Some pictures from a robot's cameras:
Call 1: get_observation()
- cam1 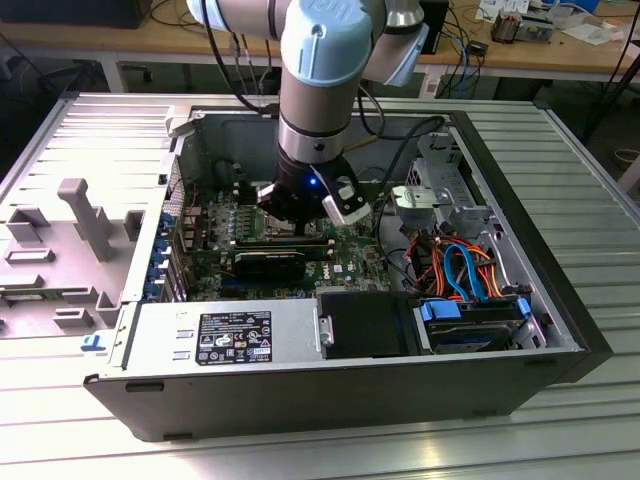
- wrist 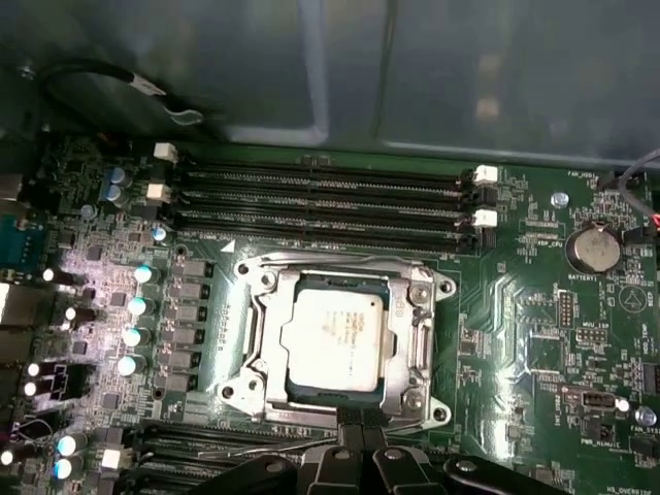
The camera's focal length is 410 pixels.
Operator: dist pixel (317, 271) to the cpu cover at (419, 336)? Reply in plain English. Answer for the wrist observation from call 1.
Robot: The Euclidean distance from pixel (317, 271) to the cpu cover at (419, 336) measures 2.1 in.
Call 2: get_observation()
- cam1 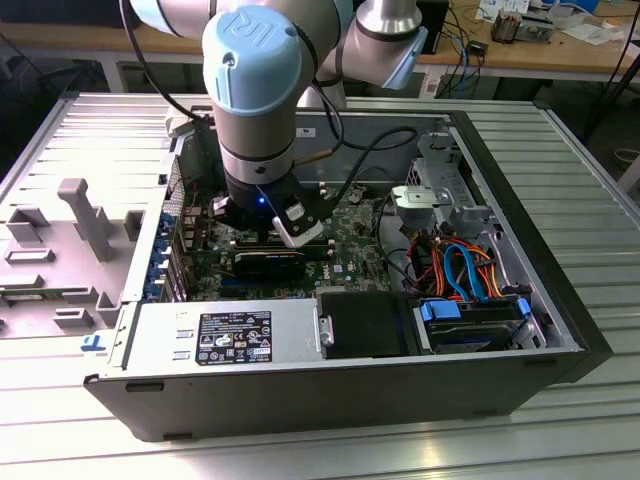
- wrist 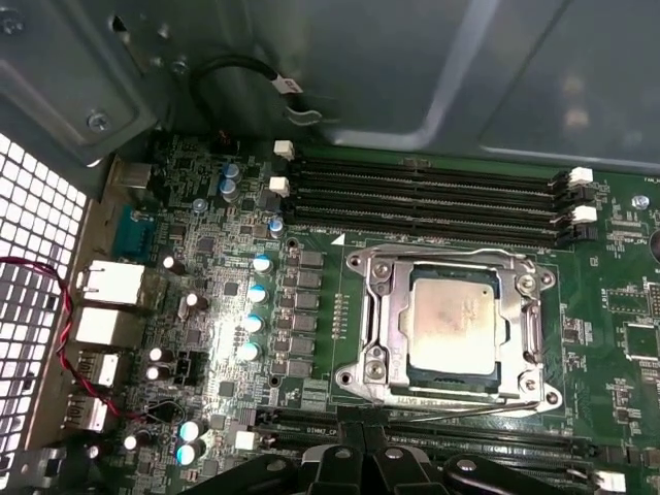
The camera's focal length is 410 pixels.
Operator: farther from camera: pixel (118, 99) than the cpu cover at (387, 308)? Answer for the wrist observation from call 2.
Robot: no
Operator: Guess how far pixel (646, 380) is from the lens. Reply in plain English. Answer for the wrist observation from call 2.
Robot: The camera sees pixel (646, 380) at a depth of 7.4 in.
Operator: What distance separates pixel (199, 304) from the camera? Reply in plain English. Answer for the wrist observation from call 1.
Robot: The distance from the camera to pixel (199, 304) is 7.5 in.
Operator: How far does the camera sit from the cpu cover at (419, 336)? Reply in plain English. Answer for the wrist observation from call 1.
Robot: Looking through the camera, the cpu cover at (419, 336) is about 7.0 in away.
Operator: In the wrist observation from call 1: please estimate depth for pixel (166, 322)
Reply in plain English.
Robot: Pixel (166, 322) sits 7.5 in from the camera.
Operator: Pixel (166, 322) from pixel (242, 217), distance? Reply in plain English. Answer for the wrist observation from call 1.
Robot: In the real scene, pixel (166, 322) and pixel (242, 217) are separated by 2.4 in, point to point.
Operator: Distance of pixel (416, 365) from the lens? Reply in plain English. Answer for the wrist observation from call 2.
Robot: The camera sees pixel (416, 365) at a depth of 7.1 in.
